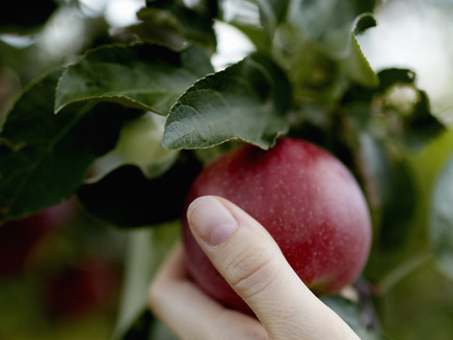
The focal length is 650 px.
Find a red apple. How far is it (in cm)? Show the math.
Position in the image: (288, 214)
Edges: (189, 194), (369, 231)
Size in pixels = √((369 - 189)² + (231 - 194)²) = 184 px
Real size ≈ 6.1 cm
Depth = focal length · real size / size in pixels = 650 · 6.1 / 184 = 21.5 cm
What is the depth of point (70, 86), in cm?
19.1
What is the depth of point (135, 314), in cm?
30.8
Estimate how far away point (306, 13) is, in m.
0.242
